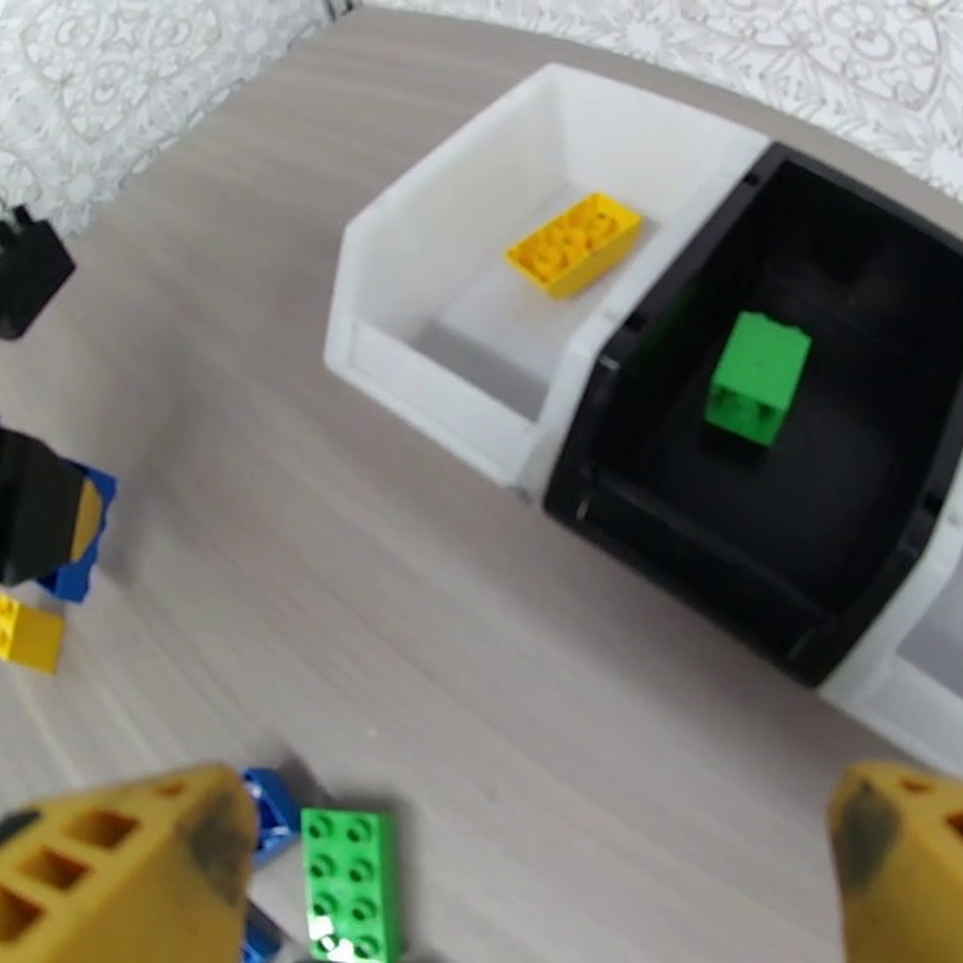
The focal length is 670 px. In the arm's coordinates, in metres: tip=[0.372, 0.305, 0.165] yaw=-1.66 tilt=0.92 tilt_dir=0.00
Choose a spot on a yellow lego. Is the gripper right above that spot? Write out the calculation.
Yellow lego: at (574, 243)
Spot straight below the gripper: (603, 792)
Error right in the image: about -0.004 m
Error up in the image: about 0.243 m
Image right, in the arm's axes = (cos(yaw), sin(yaw)) = (cos(-1.66), sin(-1.66)) = (-0.089, -0.996)
Image up, in the arm's axes = (-sin(yaw), cos(yaw)) = (0.996, -0.089)
Move = error right * image right + error up * image up = -0.004 * (-0.089, -0.996) + 0.243 * (0.996, -0.089) = (0.242, -0.018) m
Goal = tip + move = (0.372, 0.305) + (0.242, -0.018) = (0.614, 0.287) m
Length of the move = sqrt(0.242^2 + (-0.018)^2) = 0.243 m
Lined up (within 0.02 m)? 0.243 >= 0.02, so no
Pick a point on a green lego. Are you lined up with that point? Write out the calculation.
Green lego: at (757, 374)
Spot straight below the gripper: (603, 792)
Error right in the image: about 0.067 m
Error up in the image: about 0.152 m
Image right, in the arm's axes = (cos(yaw), sin(yaw)) = (cos(-1.66), sin(-1.66)) = (-0.089, -0.996)
Image up, in the arm's axes = (-sin(yaw), cos(yaw)) = (0.996, -0.089)
Move = error right * image right + error up * image up = 0.067 * (-0.089, -0.996) + 0.152 * (0.996, -0.089) = (0.145, -0.080) m
Goal = tip + move = (0.372, 0.305) + (0.145, -0.080) = (0.517, 0.225) m
Length of the move = sqrt(0.145^2 + (-0.080)^2) = 0.166 m
Lined up (within 0.02 m)? 0.166 >= 0.02, so no
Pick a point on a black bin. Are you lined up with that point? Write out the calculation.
Black bin: at (871, 300)
Spot straight below the gripper: (603, 792)
Error right in the image: about 0.134 m
Error up in the image: about 0.198 m
Image right, in the arm's axes = (cos(yaw), sin(yaw)) = (cos(-1.66), sin(-1.66)) = (-0.089, -0.996)
Image up, in the arm's axes = (-sin(yaw), cos(yaw)) = (0.996, -0.089)
Move = error right * image right + error up * image up = 0.134 * (-0.089, -0.996) + 0.198 * (0.996, -0.089) = (0.185, -0.151) m
Goal = tip + move = (0.372, 0.305) + (0.185, -0.151) = (0.557, 0.154) m
Length of the move = sqrt(0.185^2 + (-0.151)^2) = 0.239 m
Lined up (within 0.02 m)? 0.239 >= 0.02, so no
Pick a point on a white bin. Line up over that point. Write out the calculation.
White bin: at (477, 300)
Spot straight below the gripper: (603, 792)
Error right in the image: about -0.054 m
Error up in the image: about 0.225 m
Image right, in the arm's axes = (cos(yaw), sin(yaw)) = (cos(-1.66), sin(-1.66)) = (-0.089, -0.996)
Image up, in the arm's axes = (-sin(yaw), cos(yaw)) = (0.996, -0.089)
Move = error right * image right + error up * image up = -0.054 * (-0.089, -0.996) + 0.225 * (0.996, -0.089) = (0.229, 0.034) m
Goal = tip + move = (0.372, 0.305) + (0.229, 0.034) = (0.601, 0.339) m
Length of the move = sqrt(0.229^2 + 0.034^2) = 0.232 m
Lined up before the move (within 0.02 m)? 0.232 >= 0.02, so no
